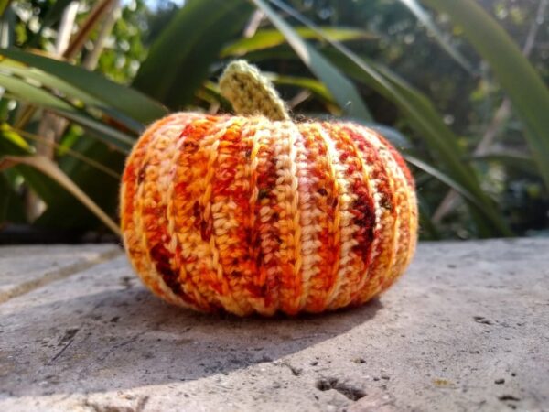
- How much is the distance from the pumpkin stem seen at (251,92) to the surface at (245,135)? No need to be exact.
- about 3 cm
- Is the pumpkin stem less than 70 cm from the camera?
- yes
- Give the depth of the surface at (153,188) relative to the camera. No need to be exact.
- about 29 cm
